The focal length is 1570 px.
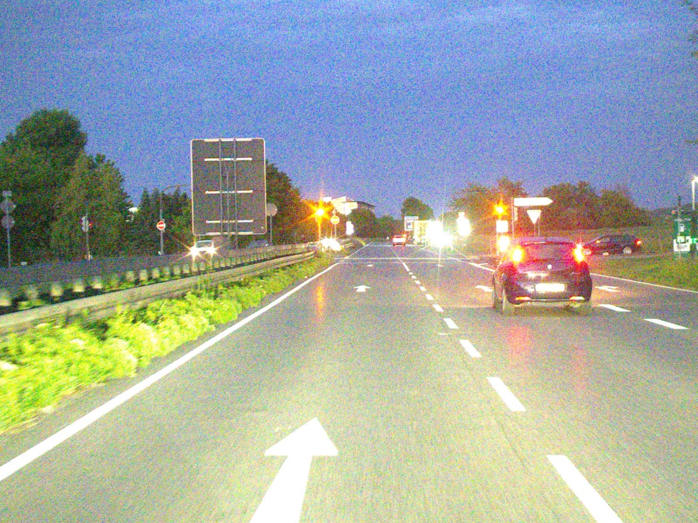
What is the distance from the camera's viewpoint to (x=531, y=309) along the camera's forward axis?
28.9 m

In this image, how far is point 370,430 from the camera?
1263cm

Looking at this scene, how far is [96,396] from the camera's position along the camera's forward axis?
48.9 ft

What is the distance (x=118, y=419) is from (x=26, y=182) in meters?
68.0

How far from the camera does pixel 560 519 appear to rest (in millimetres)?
8537

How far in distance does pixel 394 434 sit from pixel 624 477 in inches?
105

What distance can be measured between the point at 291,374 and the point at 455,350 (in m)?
4.02

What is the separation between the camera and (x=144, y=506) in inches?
353

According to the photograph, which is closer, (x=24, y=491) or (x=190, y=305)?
(x=24, y=491)

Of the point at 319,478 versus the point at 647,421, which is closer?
the point at 319,478

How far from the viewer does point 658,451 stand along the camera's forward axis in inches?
440

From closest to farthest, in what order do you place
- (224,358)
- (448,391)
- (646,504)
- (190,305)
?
1. (646,504)
2. (448,391)
3. (224,358)
4. (190,305)

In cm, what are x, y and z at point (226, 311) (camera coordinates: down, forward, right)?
(82, 2594, -202)

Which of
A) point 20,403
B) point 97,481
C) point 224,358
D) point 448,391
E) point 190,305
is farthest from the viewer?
point 190,305

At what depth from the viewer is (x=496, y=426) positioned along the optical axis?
12806 mm

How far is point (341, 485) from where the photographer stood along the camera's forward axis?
969 cm

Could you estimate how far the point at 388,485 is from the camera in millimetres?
9789

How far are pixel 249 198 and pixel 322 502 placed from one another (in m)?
45.1

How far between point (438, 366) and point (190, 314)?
17.8 feet

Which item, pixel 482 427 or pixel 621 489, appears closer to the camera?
pixel 621 489

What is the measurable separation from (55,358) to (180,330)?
5973 millimetres

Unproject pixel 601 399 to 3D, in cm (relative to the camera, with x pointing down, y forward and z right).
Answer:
(130, 1486, 240)

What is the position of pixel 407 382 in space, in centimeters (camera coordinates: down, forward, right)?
(127, 1650, 62)
